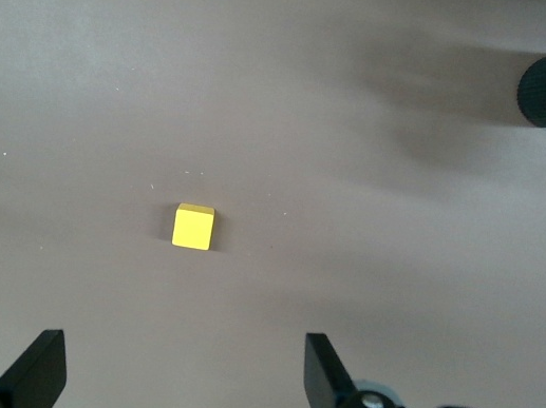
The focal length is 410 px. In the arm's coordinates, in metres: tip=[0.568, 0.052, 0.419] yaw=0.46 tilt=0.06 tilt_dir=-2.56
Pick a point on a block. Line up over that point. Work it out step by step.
Block: pixel (193, 228)
Where the gripper would land: (223, 199)
Offset right in the image ≈ -0.039 m
Offset up in the image ≈ -0.034 m
Image right, in the arm's axes = (cos(yaw), sin(yaw)) = (cos(0.46), sin(0.46)) = (0.896, 0.444)
Image up, in the arm's axes = (-sin(yaw), cos(yaw)) = (-0.444, 0.896)
Move = offset right · image right + offset up · image up = -0.039 · (0.896, 0.444) + (-0.034) · (-0.444, 0.896) = (-0.020, -0.048) m
Goal = tip + move = (0.568, 0.052) + (-0.020, -0.048) = (0.548, 0.004) m
Length of the move = √((-0.020)² + (-0.048)²) = 0.052 m
Already lined up (within 0.02 m)? 0.052 ≥ 0.02, so no
